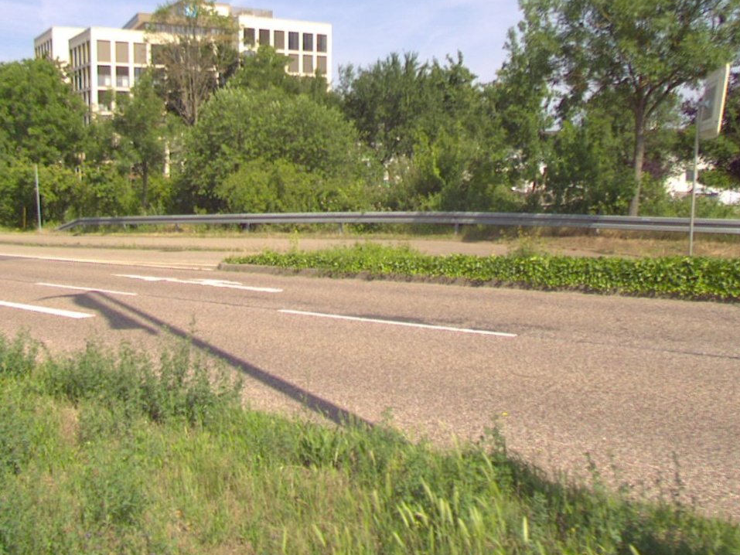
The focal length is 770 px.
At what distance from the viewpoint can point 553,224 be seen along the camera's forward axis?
64.4 ft

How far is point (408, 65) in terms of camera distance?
148ft

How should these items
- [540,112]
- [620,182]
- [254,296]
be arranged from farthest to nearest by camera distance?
[540,112] > [620,182] > [254,296]

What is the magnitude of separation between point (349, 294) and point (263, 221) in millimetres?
14164

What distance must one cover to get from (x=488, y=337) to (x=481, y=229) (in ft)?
44.0

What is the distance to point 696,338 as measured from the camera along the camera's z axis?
751 cm

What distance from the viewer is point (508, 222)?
20.4 metres

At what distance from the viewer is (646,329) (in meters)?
8.03

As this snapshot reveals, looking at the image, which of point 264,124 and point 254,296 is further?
point 264,124

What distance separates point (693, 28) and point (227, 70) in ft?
146

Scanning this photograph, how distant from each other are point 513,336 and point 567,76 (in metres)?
14.5

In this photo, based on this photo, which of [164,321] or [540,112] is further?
[540,112]

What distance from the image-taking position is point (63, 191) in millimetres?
40880

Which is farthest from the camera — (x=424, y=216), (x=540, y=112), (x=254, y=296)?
(x=540, y=112)

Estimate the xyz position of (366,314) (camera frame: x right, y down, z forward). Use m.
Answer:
(-0.06, 0.42, 9.45)

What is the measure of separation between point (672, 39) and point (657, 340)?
14658 mm

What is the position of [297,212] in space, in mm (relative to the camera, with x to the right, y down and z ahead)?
(-2573, -2224, 26854)

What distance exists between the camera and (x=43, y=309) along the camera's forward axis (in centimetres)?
1017

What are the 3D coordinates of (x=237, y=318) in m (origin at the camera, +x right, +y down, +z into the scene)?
(-1.61, 0.49, 9.30)

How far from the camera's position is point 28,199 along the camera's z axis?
43.4 m

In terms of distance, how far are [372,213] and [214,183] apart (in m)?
10.5

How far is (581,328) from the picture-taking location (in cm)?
813

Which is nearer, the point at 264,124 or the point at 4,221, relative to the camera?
the point at 264,124
